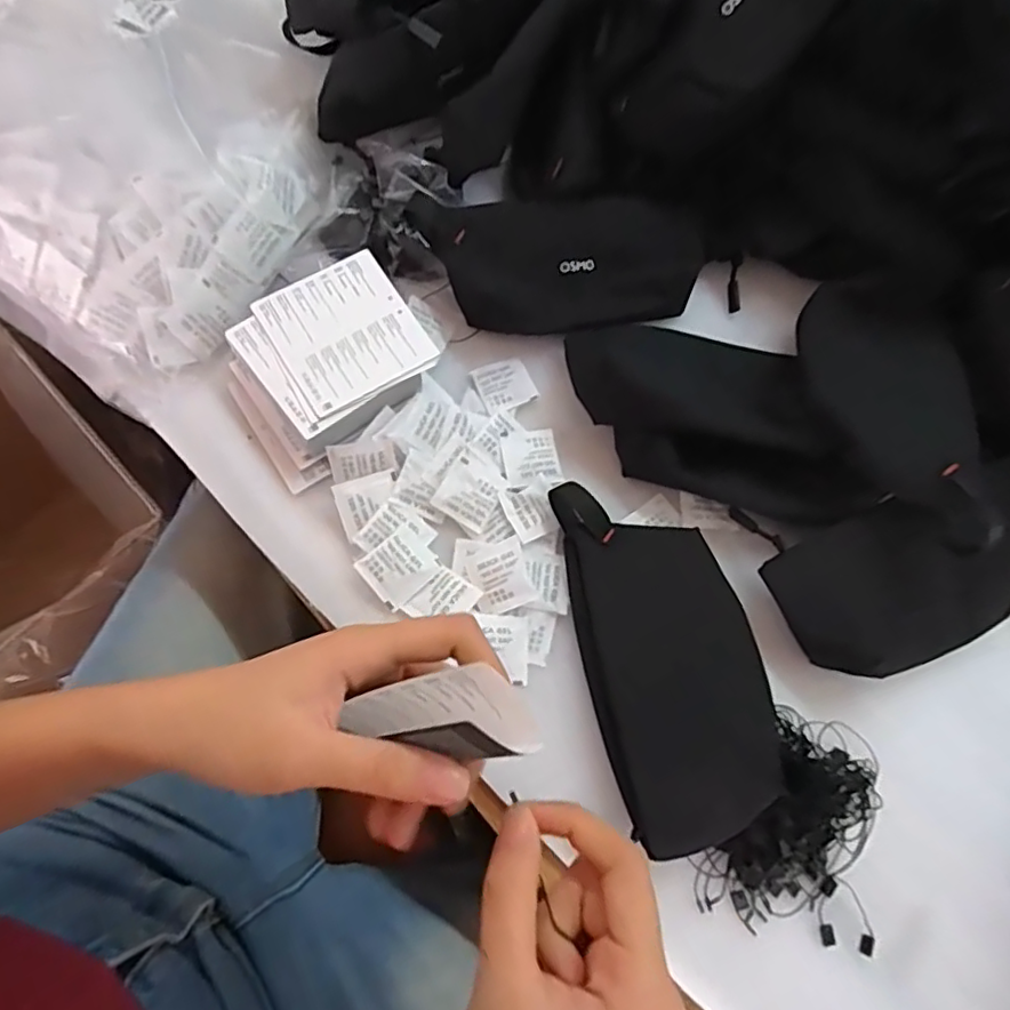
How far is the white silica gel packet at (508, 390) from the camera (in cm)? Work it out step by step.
Edge pixels: (478, 396), (527, 371)
Physical size ~ 3.9 cm
Size in pixels = sqrt((527 - 478)**2 + (396 - 371)**2) = 55 px
Focal length ~ 660 px
Depth = focal length * physical size / size in pixels = 660 * 3.9 / 55 = 46.8 cm
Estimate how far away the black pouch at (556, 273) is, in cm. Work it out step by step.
Edge pixels: (434, 255), (706, 259)
Physical size ~ 19.8 cm
Size in pixels = sqrt((706 - 434)**2 + (259 - 255)**2) = 272 px
Depth = focal length * physical size / size in pixels = 660 * 19.8 / 272 = 48.0 cm
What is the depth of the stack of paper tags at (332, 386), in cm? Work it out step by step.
Edge pixels: (245, 420), (407, 305)
Physical size ~ 13.6 cm
Size in pixels = sqrt((407 - 245)**2 + (420 - 305)**2) = 199 px
Depth = focal length * physical size / size in pixels = 660 * 13.6 / 199 = 45.1 cm
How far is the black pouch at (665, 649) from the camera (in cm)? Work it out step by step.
Edge pixels: (573, 482), (679, 858)
Physical size ~ 23.7 cm
Size in pixels = sqrt((679 - 573)**2 + (858 - 482)**2) = 391 px
Depth = focal length * physical size / size in pixels = 660 * 23.7 / 391 = 40.0 cm
